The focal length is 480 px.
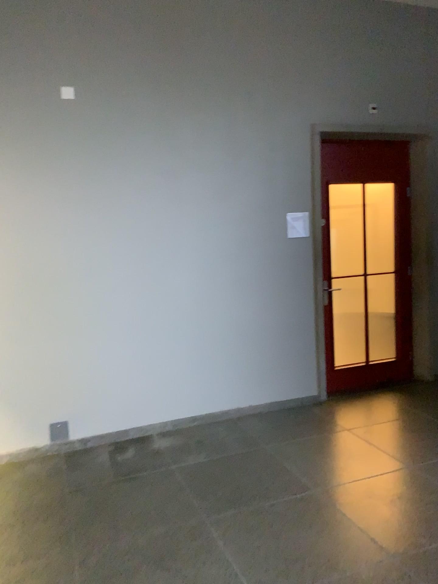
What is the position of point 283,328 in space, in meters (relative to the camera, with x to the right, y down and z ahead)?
(0.57, 0.38, 4.25)

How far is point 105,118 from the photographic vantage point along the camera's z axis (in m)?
3.60

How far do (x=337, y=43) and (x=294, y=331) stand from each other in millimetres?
2558

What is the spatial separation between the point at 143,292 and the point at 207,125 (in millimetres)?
1432

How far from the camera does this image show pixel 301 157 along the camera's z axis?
4191 millimetres

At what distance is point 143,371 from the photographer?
12.6 feet

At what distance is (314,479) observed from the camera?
117 inches

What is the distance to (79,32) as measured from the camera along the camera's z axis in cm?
349

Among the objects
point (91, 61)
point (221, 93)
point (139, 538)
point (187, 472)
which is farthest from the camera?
point (221, 93)

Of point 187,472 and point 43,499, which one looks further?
point 187,472

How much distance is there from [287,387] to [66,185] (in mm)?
2519

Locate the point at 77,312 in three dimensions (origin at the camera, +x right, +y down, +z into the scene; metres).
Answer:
(-1.06, 0.20, 3.63)

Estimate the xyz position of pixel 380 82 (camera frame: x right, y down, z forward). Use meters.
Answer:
(1.49, -1.86, 4.41)

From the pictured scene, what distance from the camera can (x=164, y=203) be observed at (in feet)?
12.5

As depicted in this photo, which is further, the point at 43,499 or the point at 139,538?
the point at 43,499

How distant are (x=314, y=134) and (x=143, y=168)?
156 centimetres

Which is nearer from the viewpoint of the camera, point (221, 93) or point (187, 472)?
point (187, 472)

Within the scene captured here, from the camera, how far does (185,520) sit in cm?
260

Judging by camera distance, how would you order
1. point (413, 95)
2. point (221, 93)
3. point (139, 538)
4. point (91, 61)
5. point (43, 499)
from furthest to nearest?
point (413, 95), point (221, 93), point (91, 61), point (43, 499), point (139, 538)

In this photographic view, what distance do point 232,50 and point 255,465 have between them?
318 centimetres

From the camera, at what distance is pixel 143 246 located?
3773 millimetres

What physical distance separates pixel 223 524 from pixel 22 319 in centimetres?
200

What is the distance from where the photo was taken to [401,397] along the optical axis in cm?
436
